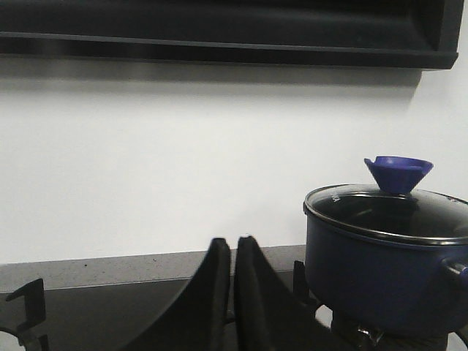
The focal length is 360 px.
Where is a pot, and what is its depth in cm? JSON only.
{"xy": [387, 250], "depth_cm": 28.2}
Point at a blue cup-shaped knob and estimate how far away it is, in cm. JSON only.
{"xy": [397, 175], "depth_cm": 32.5}
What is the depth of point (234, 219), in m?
0.608
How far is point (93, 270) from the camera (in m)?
0.538
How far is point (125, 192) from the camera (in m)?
0.564
